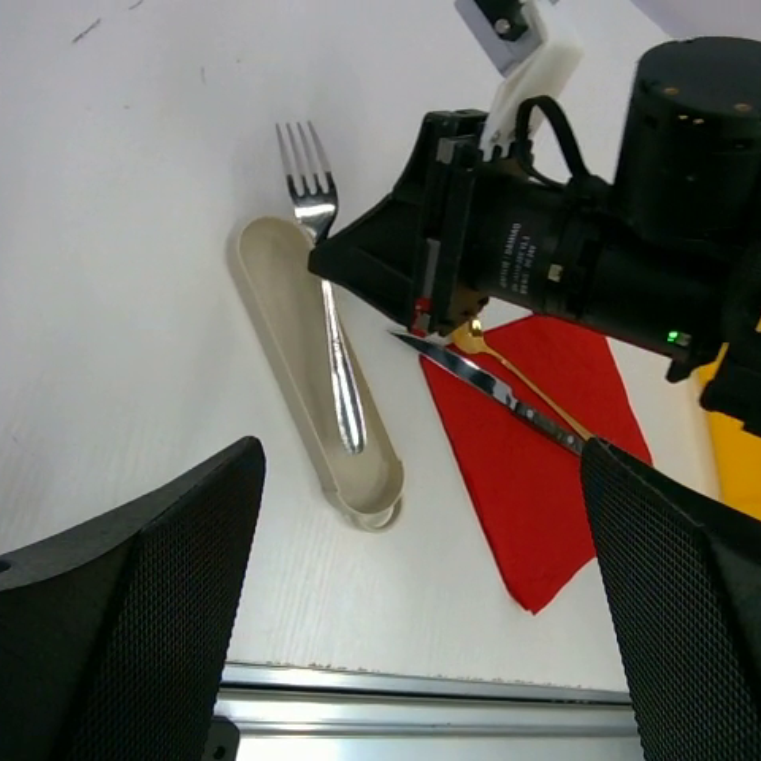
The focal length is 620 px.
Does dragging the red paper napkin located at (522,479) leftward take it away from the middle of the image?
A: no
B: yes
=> A: no
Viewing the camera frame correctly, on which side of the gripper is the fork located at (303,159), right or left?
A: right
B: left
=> B: left
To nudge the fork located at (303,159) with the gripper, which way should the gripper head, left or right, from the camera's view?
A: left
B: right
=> A: left
